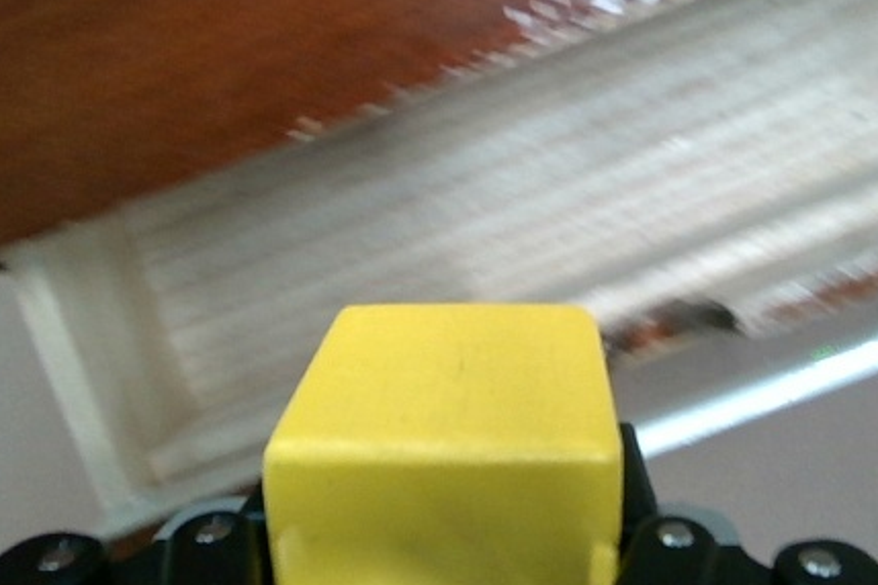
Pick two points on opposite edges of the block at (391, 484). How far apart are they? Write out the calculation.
Real span ≈ 5.1 cm
Edge pixels: (265, 484), (621, 484)
Span in the image = 621 - 265 = 356 px
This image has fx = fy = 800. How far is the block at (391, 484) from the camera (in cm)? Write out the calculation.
Distance from the camera = focal length × real span / span in the image = 800 × 5.1 / 356 = 11.5 cm
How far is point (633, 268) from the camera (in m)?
0.248
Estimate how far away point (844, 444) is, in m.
0.390
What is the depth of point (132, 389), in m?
0.239
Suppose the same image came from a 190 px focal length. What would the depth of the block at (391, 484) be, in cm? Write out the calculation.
Distance from the camera = focal length × real span / span in the image = 190 × 5.1 / 356 = 2.7 cm
